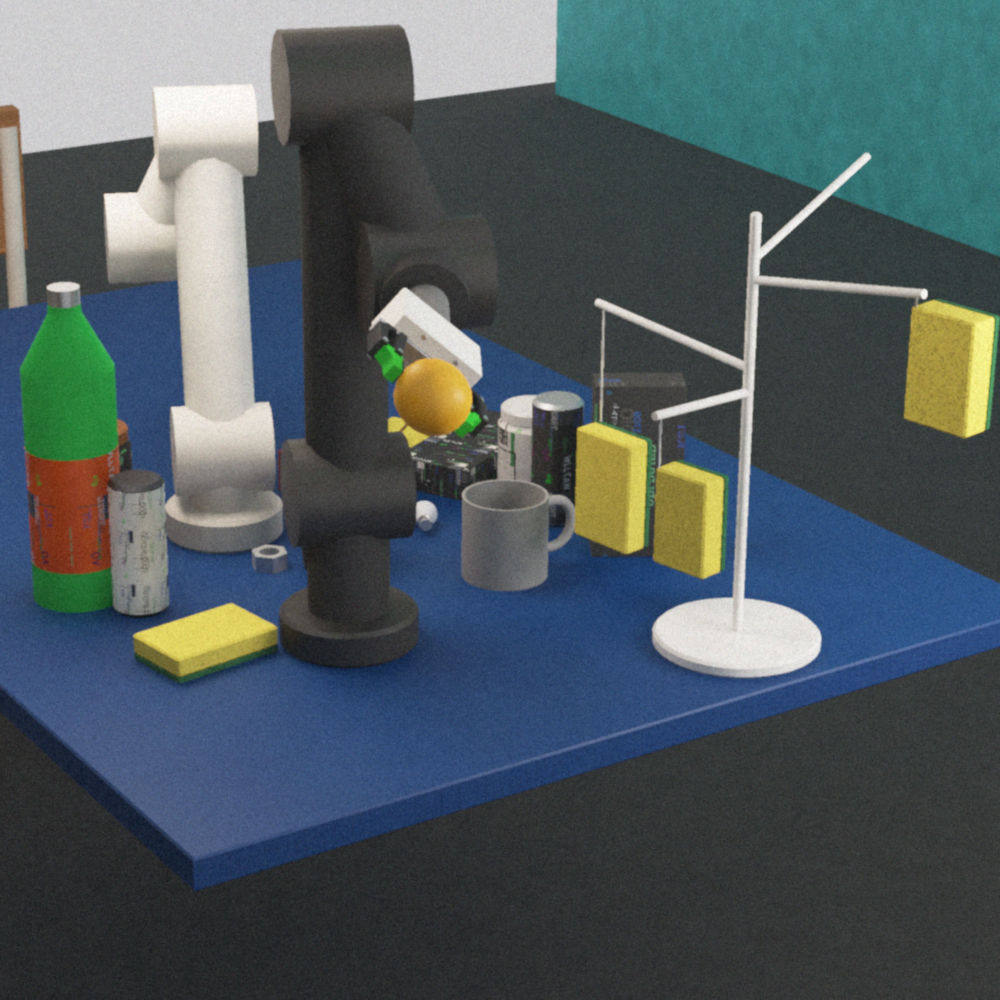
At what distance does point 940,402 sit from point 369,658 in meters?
0.571

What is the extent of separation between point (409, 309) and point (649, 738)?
463 mm

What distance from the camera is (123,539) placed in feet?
8.062

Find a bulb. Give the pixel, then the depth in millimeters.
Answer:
(425, 515), 2686 millimeters

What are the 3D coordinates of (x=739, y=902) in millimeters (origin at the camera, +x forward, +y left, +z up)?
(3416, -313, -526)

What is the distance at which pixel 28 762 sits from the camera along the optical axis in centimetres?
376.7

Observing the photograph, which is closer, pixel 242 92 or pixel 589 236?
pixel 242 92

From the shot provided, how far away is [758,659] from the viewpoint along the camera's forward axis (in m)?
2.382

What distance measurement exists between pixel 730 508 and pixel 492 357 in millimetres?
562

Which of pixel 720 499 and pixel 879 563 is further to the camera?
pixel 879 563

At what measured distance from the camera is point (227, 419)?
2.621 meters

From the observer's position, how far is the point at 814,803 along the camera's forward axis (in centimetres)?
367.4

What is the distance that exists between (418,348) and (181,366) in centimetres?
115.8

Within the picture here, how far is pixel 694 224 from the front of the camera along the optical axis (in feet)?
21.377

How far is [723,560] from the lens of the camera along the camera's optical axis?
2.304m

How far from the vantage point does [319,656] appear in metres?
2.385

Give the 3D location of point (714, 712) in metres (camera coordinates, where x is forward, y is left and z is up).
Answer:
(2.327, -0.191, -0.189)

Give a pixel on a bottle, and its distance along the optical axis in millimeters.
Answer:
[69,456], 2441 millimeters

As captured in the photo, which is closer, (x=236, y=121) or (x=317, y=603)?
(x=317, y=603)
